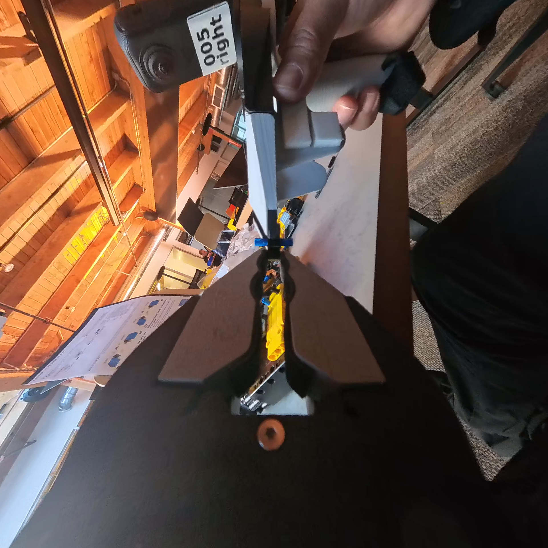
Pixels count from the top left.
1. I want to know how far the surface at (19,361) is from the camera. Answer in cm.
398.4 cm
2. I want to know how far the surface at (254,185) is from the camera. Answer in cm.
13.3 cm
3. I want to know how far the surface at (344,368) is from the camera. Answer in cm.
6.8 cm
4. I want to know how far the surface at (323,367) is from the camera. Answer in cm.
6.8 cm
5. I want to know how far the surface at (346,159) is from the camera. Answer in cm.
28.6 cm
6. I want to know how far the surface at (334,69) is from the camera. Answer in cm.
15.4 cm
